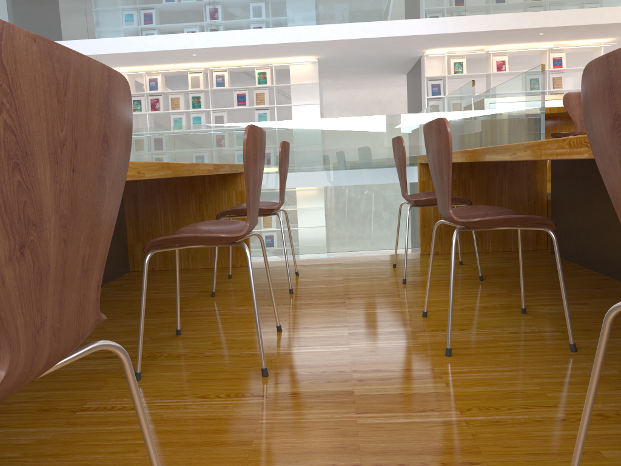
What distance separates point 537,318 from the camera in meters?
1.90

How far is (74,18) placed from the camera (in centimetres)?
784

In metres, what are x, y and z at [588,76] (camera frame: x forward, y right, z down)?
(0.74, 0.38, -0.21)

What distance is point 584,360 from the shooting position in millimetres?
1488

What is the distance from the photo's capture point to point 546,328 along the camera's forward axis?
178cm

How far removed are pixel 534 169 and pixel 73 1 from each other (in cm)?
728

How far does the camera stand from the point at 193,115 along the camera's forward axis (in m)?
9.05

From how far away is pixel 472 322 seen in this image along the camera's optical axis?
1887 millimetres

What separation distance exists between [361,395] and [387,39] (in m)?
7.26

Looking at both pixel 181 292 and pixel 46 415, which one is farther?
pixel 181 292

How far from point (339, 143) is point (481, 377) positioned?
81.8 inches

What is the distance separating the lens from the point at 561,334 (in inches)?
67.7

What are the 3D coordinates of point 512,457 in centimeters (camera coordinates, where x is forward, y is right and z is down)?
(103, 39, 43)

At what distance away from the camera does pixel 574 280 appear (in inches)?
95.8

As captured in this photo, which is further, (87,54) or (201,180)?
(87,54)

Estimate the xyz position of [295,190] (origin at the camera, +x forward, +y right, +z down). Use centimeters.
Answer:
(327, -9, -26)

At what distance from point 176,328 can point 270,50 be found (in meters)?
6.89

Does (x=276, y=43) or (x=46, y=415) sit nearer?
(x=46, y=415)

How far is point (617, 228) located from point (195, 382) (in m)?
1.95

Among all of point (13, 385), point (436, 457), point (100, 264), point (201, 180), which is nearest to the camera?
point (13, 385)

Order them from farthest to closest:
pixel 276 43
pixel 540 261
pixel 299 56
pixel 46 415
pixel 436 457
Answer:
1. pixel 299 56
2. pixel 276 43
3. pixel 540 261
4. pixel 46 415
5. pixel 436 457

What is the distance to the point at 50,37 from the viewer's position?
7.89 metres

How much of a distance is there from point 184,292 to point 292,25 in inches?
240
